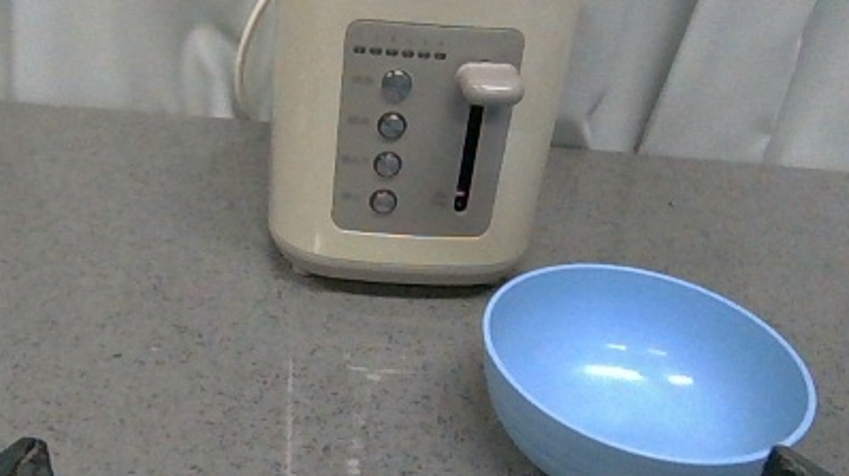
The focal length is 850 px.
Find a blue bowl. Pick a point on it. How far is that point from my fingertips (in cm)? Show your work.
Where the fingertips would meet: pixel (403, 468), depth ≈ 10.2 cm
Blue bowl: pixel (651, 395), depth ≈ 41.7 cm
Forward = object depth - fingertip depth = 41.7 - 10.2 = 31.5 cm
Right of the fingertips ≈ 15.4 cm
Down from the fingertips ≈ 2.2 cm
Total distance = √(forward² + right² + down²) = √(31.5² + 15.4² + 2.2²) = 35.1 cm
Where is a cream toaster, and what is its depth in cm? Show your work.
Pixel: (425, 1)
Edge pixels: (274, 75), (557, 96)
Span in pixels = √((557 - 274)² + (96 - 75)²) = 284 px
True span ≈ 14.4 cm
Depth = focal length · true span / span in pixels = 850 · 14.4 / 284 = 43.1 cm
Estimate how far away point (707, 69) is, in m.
0.65
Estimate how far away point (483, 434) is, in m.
0.40
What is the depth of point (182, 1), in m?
0.67
